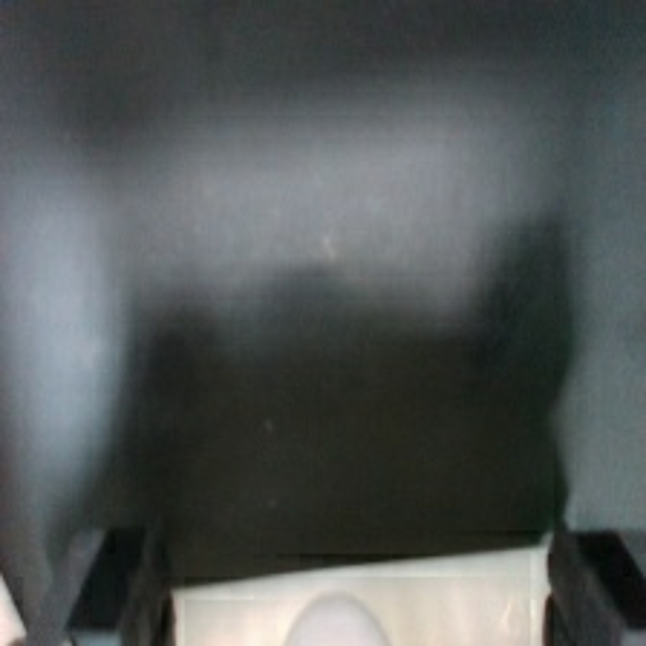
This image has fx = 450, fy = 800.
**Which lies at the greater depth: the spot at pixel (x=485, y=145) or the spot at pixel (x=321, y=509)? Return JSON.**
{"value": "spot at pixel (x=321, y=509)"}

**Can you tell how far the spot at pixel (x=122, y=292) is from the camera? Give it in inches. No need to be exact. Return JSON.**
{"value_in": 3}

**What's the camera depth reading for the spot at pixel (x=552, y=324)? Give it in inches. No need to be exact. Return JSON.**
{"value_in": 3}

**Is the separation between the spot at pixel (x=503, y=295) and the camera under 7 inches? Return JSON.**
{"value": true}

